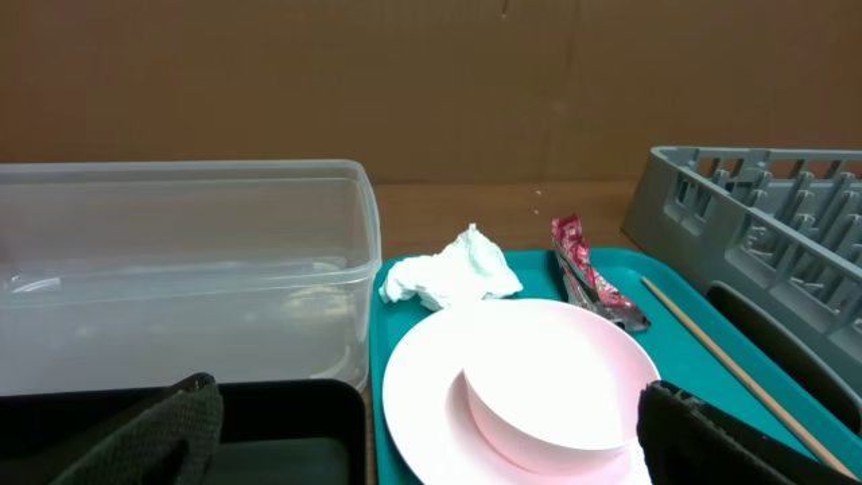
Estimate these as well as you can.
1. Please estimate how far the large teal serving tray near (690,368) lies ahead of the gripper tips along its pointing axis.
Approx. 19.1 centimeters
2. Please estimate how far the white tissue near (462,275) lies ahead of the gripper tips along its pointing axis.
Approx. 26.9 centimeters
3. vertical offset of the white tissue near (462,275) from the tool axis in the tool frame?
12.6 centimeters down
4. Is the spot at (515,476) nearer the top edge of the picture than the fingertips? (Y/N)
N
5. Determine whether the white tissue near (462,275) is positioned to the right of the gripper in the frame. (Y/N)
Y
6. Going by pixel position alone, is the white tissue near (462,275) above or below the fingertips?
Above
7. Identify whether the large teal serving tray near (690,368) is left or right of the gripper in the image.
Right
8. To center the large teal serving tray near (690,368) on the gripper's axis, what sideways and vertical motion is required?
20.1 centimeters to the right; 16.4 centimeters down
